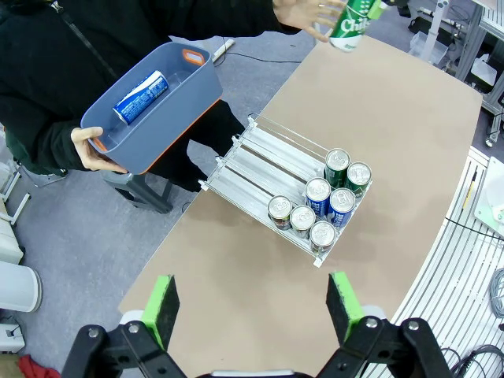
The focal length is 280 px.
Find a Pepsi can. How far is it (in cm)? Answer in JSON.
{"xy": [342, 201], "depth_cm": 53.9}
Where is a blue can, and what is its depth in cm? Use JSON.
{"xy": [150, 90], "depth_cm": 59.4}
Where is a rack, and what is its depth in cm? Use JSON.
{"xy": [272, 161], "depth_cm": 75.4}
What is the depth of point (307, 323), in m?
0.602
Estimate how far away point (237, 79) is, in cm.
207.1
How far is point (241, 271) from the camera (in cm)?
67.5
